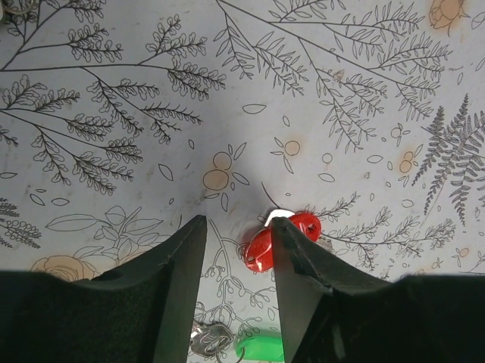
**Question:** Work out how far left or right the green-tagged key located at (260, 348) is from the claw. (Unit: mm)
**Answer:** 14 millimetres to the right

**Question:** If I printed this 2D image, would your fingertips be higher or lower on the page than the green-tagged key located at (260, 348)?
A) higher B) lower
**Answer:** A

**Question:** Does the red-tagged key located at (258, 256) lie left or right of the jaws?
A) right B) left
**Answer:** A

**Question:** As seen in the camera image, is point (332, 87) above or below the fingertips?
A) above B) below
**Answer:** A

